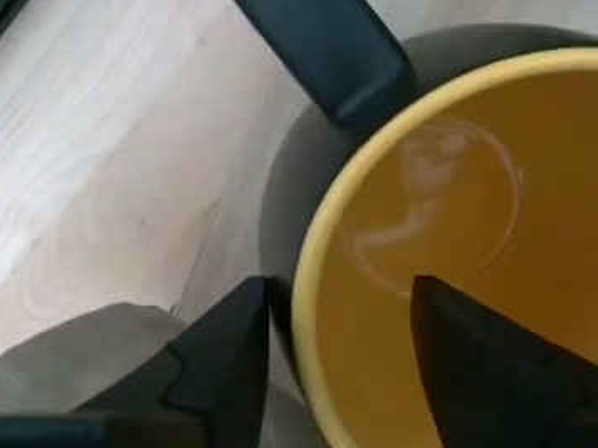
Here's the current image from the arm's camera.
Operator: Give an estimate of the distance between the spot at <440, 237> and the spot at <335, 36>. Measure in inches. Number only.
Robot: 4.0
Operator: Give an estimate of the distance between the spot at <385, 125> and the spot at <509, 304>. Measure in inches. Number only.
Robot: 3.9
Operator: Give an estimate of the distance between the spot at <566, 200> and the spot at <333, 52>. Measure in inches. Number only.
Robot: 3.6
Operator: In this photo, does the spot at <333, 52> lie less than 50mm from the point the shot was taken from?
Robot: no
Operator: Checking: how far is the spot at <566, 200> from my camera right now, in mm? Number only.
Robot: 150
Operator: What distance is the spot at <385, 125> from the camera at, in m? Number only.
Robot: 0.087
